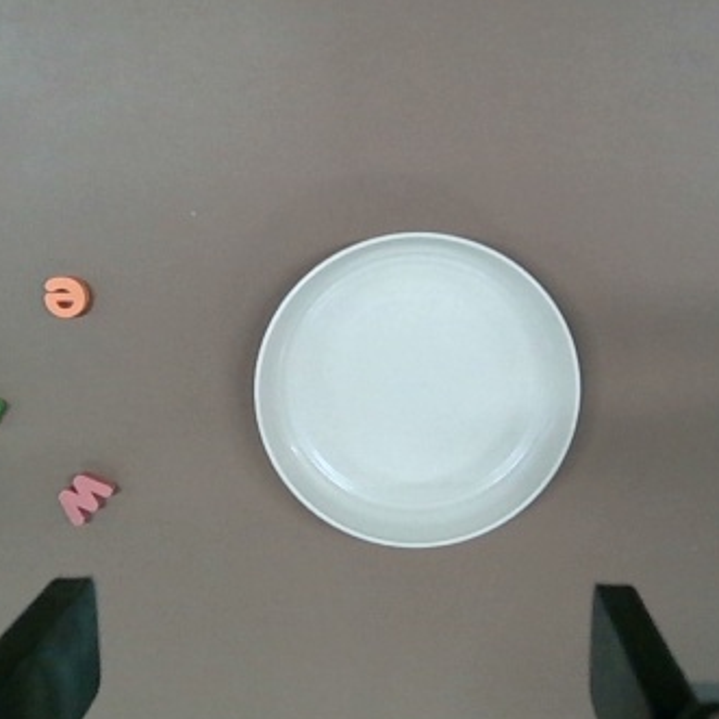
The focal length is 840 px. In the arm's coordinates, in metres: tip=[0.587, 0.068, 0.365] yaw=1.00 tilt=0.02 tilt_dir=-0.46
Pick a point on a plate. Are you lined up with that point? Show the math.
Plate: pixel (418, 368)
Spot straight below the gripper: (383, 315)
Error right in the image ≈ 0.021 m
Error up in the image ≈ -0.035 m
Image right, in the arm's axes = (cos(yaw), sin(yaw)) = (cos(1.00), sin(1.00)) = (0.540, 0.841)
Image up, in the arm's axes = (-sin(yaw), cos(yaw)) = (-0.841, 0.540)
Move = error right × image right + error up × image up = 0.021 × (0.540, 0.841) + (-0.035) × (-0.841, 0.540) = (0.041, -0.001) m
New position = tip + move = (0.587, 0.068) + (0.041, -0.001) = (0.628, 0.067) m
Distance to move = √(0.041² + (-0.001)²) = 0.041 m
Lined up (within 0.02 m)? 0.041 ≥ 0.02, so no
